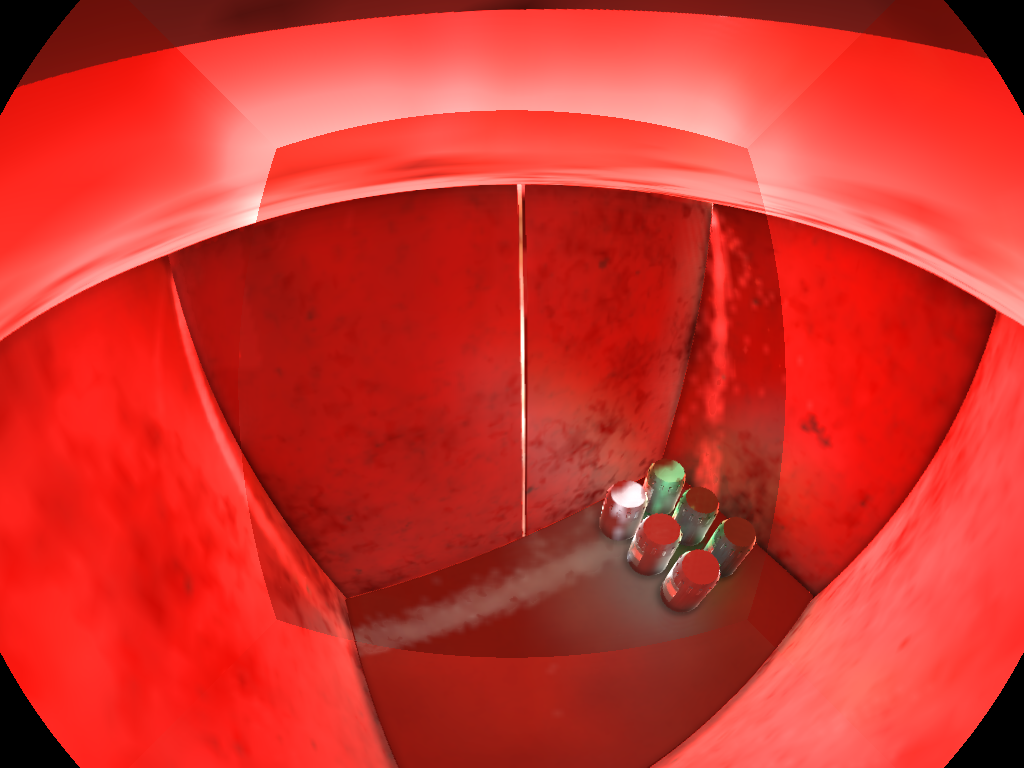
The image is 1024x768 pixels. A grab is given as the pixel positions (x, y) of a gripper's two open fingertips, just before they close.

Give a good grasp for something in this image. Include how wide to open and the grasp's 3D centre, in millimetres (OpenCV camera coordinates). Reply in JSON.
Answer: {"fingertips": [[670, 562], [713, 593]], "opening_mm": 90, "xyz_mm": [279, 300, 431]}

